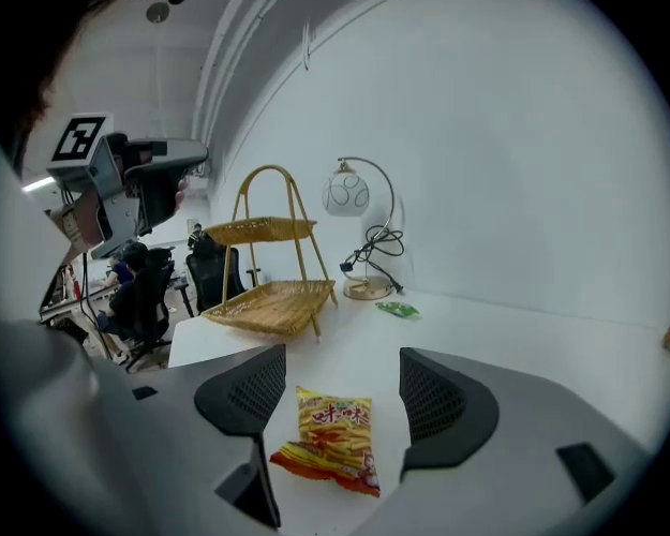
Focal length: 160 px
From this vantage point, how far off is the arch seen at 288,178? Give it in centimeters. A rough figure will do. Approximately 28 cm.
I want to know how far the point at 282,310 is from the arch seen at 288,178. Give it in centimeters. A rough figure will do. Approximately 28 cm.
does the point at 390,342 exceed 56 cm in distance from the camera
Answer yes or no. No.
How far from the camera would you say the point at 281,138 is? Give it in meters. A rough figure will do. Approximately 0.87 m.
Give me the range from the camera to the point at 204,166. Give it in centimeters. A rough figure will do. Approximately 279 cm.
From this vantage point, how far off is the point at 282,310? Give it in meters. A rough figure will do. Approximately 0.36 m.
